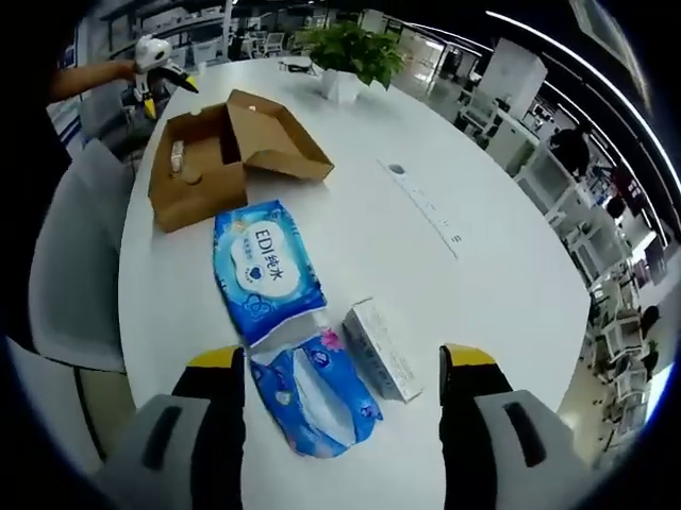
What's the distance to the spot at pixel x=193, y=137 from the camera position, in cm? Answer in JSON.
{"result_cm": 41.4}

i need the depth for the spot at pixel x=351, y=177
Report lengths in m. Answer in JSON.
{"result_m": 0.438}

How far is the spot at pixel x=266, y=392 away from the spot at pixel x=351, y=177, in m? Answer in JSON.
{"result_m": 0.398}

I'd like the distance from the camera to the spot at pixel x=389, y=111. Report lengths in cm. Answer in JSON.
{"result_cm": 73.0}

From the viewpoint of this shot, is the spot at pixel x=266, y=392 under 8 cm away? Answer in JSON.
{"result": false}

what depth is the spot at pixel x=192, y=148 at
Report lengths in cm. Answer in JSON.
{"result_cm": 41.8}

